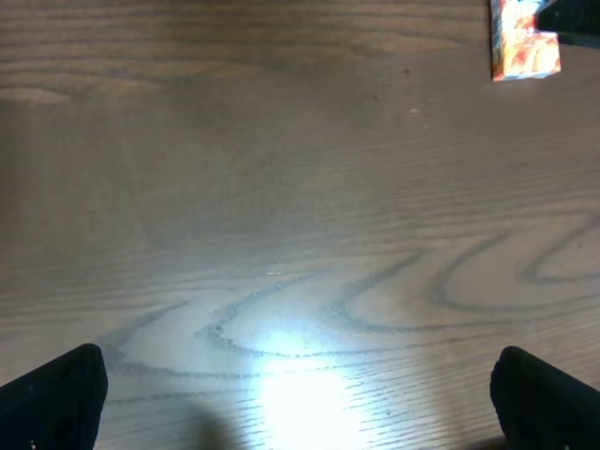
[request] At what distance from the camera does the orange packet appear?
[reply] 0.361 m
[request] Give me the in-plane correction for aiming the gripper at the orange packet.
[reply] Right 0.205 m, then up 0.046 m
